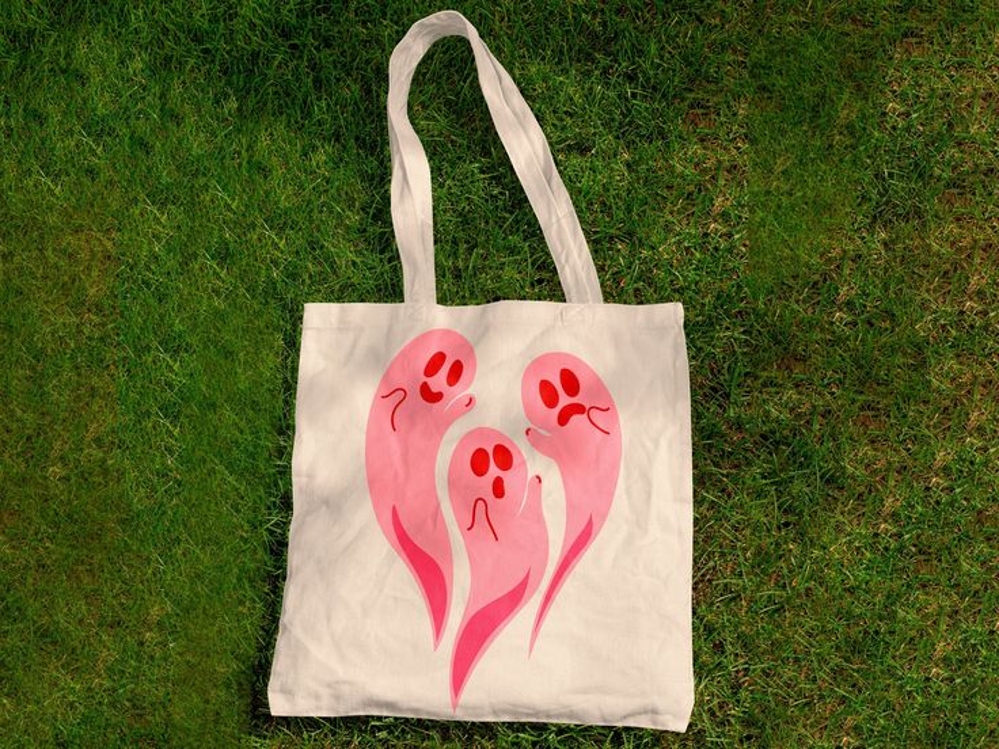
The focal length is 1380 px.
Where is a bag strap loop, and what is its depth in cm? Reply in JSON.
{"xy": [516, 147], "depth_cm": 134.7}
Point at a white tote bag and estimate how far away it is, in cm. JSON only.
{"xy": [486, 478], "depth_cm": 126.0}
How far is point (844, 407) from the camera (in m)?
1.33
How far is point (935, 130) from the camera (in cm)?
138.2
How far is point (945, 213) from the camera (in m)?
1.37
